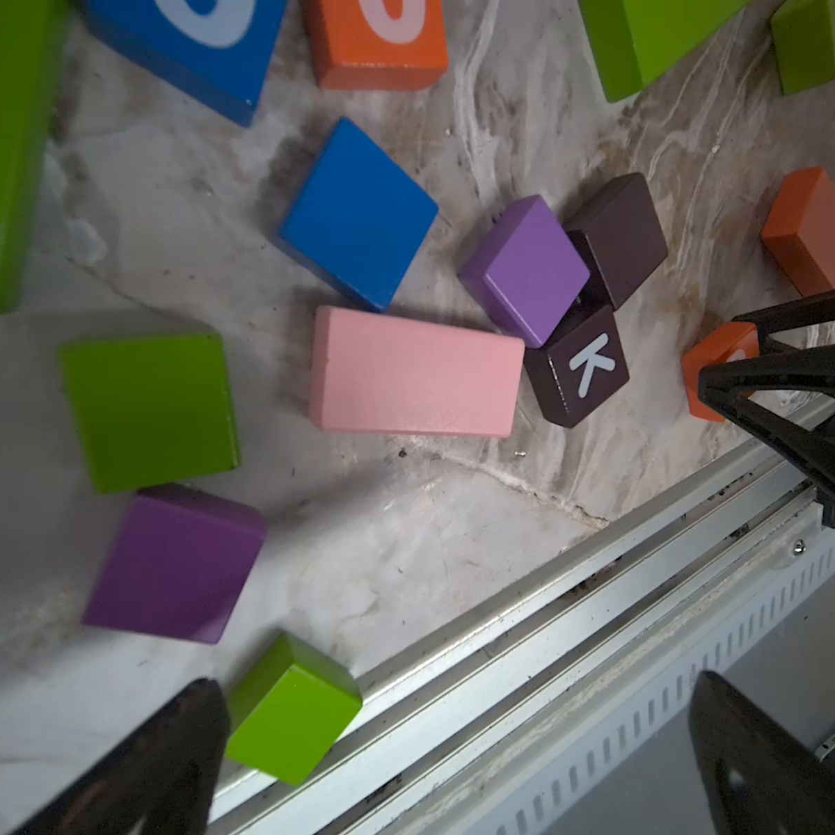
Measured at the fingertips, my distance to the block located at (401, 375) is 72 millimetres.
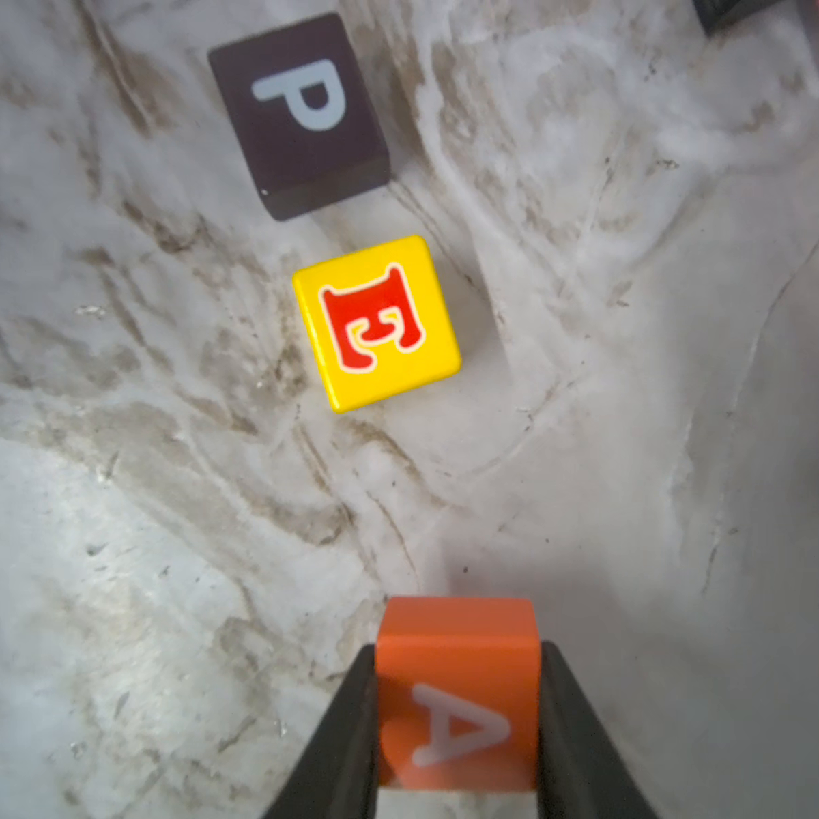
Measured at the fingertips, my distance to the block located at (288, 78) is 121 millimetres.
